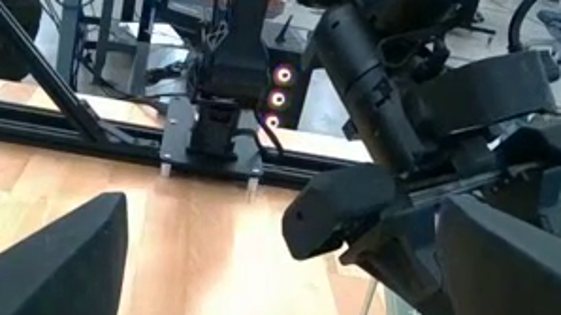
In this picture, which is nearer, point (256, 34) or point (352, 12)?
point (352, 12)

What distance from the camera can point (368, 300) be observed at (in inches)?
20.92

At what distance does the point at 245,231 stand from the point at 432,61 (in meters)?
0.357

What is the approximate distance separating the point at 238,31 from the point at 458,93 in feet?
1.260

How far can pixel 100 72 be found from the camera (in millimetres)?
2980

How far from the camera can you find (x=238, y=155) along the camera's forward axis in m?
0.761

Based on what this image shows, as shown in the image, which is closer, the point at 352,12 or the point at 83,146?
the point at 352,12

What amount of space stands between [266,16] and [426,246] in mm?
446

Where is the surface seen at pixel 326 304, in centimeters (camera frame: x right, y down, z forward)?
(4.1, 13.5, 58.0)

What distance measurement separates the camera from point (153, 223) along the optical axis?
0.631m

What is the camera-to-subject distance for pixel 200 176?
74.2cm

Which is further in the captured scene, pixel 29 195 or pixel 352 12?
pixel 29 195

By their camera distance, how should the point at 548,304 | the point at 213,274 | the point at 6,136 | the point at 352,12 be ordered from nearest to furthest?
the point at 548,304 → the point at 352,12 → the point at 213,274 → the point at 6,136

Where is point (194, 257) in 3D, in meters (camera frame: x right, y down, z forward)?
(-0.084, 0.096, 0.595)

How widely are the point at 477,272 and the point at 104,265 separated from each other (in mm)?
56

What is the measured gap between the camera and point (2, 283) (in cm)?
6.9

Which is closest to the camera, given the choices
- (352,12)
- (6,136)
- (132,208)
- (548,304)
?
(548,304)

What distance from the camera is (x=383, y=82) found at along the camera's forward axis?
0.348m

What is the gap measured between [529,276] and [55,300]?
6.0 centimetres

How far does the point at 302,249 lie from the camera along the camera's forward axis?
1.065 ft

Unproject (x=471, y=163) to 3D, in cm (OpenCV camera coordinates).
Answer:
(9.9, 0.2, 33.0)

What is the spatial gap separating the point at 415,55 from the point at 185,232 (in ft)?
1.154

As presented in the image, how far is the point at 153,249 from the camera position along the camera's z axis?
0.588 meters
